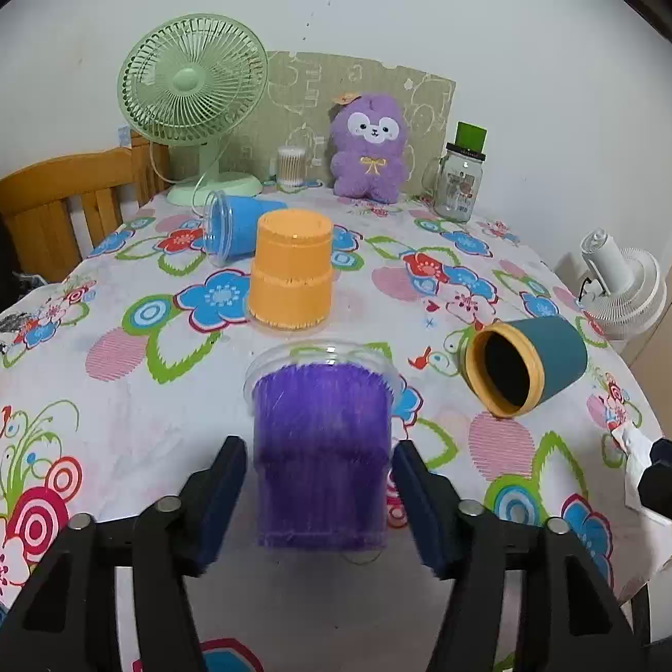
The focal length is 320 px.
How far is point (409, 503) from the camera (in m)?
0.095
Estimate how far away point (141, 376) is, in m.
0.200
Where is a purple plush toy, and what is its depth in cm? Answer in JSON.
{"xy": [367, 150], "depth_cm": 44.7}
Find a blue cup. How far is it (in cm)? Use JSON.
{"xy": [235, 229], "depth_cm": 27.6}
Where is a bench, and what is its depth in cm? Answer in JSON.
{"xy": [116, 393], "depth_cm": 18.6}
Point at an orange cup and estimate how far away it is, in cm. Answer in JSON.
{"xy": [291, 276], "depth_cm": 20.8}
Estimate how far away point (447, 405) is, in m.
0.204
